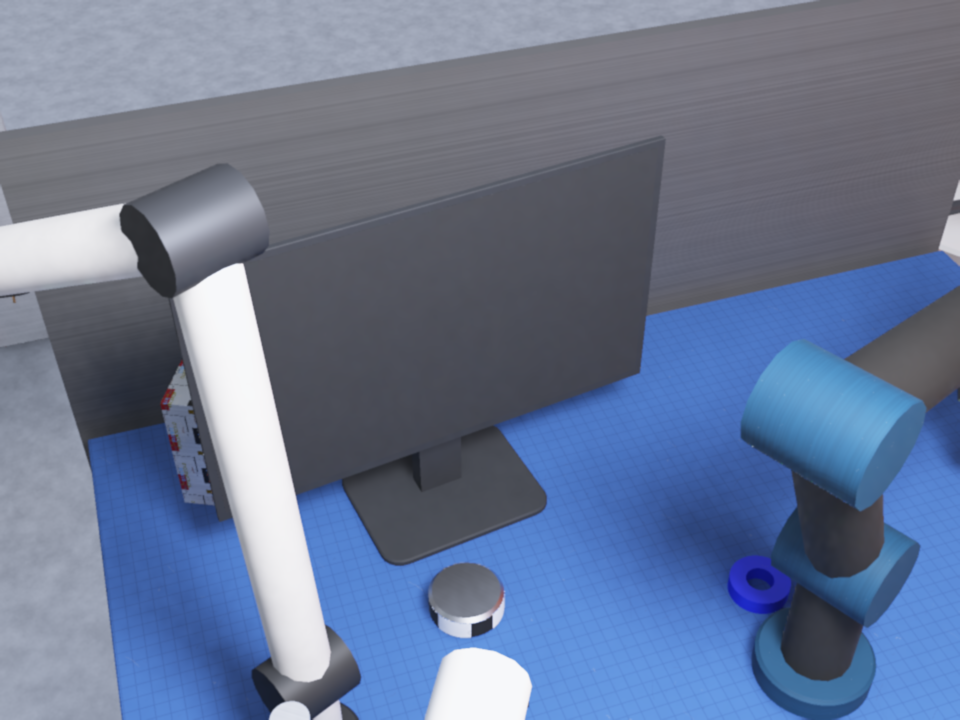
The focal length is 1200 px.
closer to viewer the monitor @ column 449, row 341 vs the surface at column 885, row 70: The monitor @ column 449, row 341
the can @ column 466, row 600 z distance from camera: 1.32 m
measured depth of the surface at column 309, row 461: 1.34 m
the surface at column 20, row 557 depth: 2.63 m
